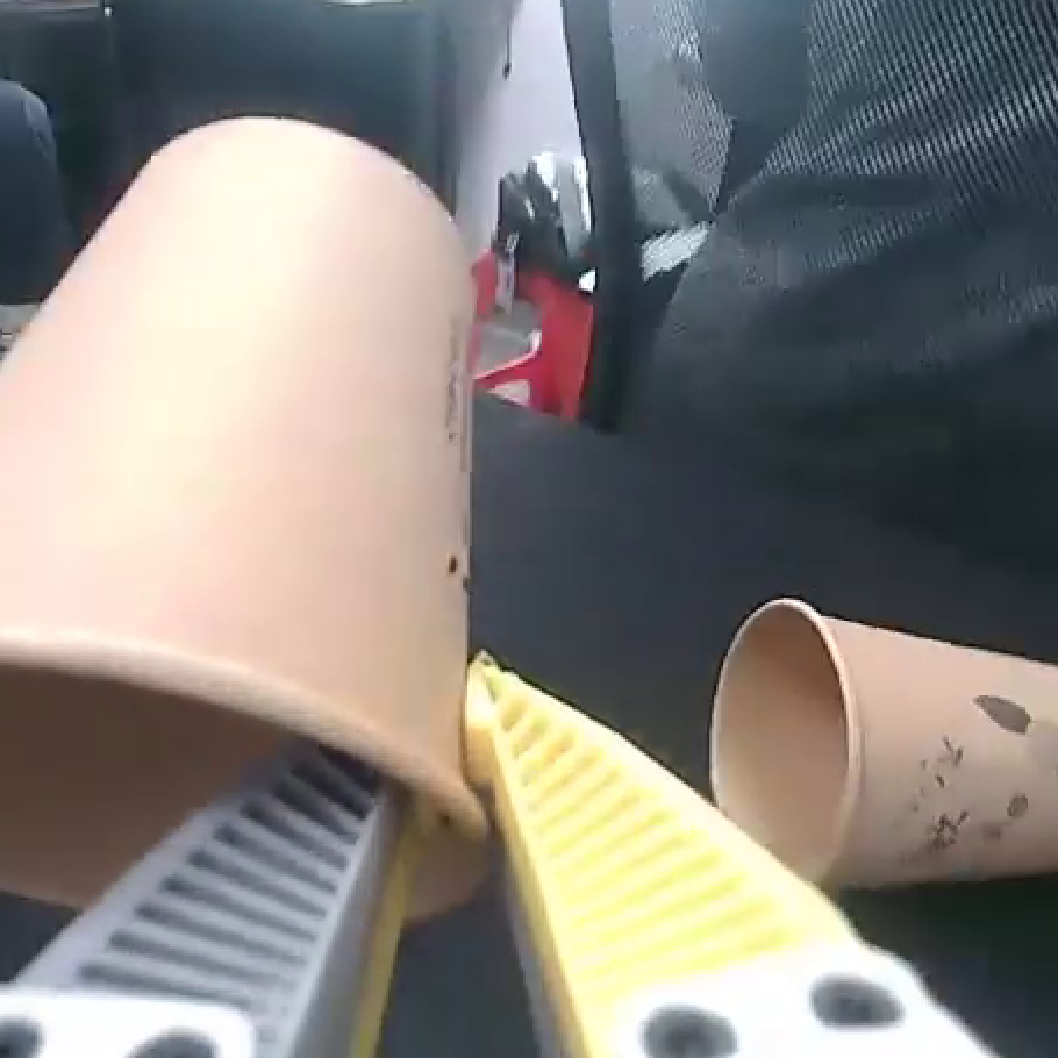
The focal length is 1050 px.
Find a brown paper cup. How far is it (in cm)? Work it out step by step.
Position in the image: (891, 759)
Endpoints: (895, 882), (953, 647)
Span in pixels = √((953 - 895)² + (882 - 647)²) = 242 px
True span ≈ 5.8 cm
Distance from the camera = focal length × true span / span in pixels = 1050 × 5.8 / 242 = 25.2 cm
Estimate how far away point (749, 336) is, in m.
0.621
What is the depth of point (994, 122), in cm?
49.3
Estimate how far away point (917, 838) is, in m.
0.238
